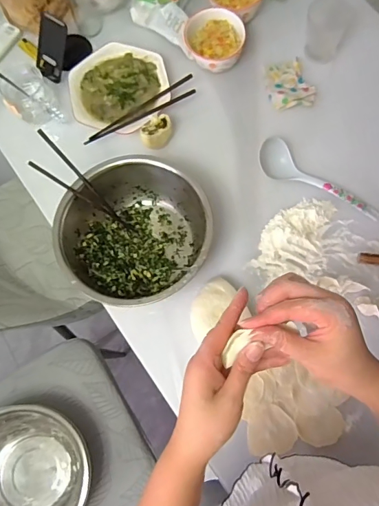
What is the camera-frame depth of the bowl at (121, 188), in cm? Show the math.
Edge pixels: (51, 230), (213, 230)
Real size across the view ≈ 29.0 cm
Size in pixels = 213 - 51 = 162 px
Focal length ≈ 410 px
Depth = focal length * real size / size in pixels = 410 * 29.0 / 162 = 73.4 cm
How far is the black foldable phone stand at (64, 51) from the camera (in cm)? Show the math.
Edge pixels: (40, 16), (92, 51)
Real size across the view ≈ 12.8 cm
Size in pixels = sqrt((92 - 40)^2 + (51 - 16)^2) = 63 px
Depth = focal length * real size / size in pixels = 410 * 12.8 / 63 = 83.3 cm
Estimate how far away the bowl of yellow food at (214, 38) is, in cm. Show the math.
Edge pixels: (214, 7), (214, 72)
Real size across the view ≈ 13.5 cm
Size in pixels = 72 - 7 = 65 px
Depth = focal length * real size / size in pixels = 410 * 13.5 / 65 = 85.2 cm
